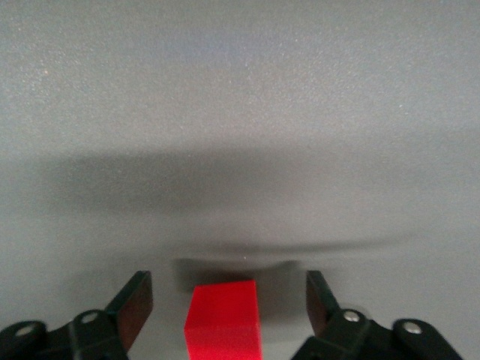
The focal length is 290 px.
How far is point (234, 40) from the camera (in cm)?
14.0
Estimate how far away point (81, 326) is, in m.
0.103
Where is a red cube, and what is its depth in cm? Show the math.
Position in the image: (223, 319)
Edge pixels: (184, 324), (258, 319)
Size in pixels = sqrt((258 - 184)^2 + (324 - 319)^2) = 74 px
Real size ≈ 3.4 cm
Depth = focal length * real size / size in pixels = 290 * 3.4 / 74 = 13.3 cm
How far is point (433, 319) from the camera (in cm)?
17.3
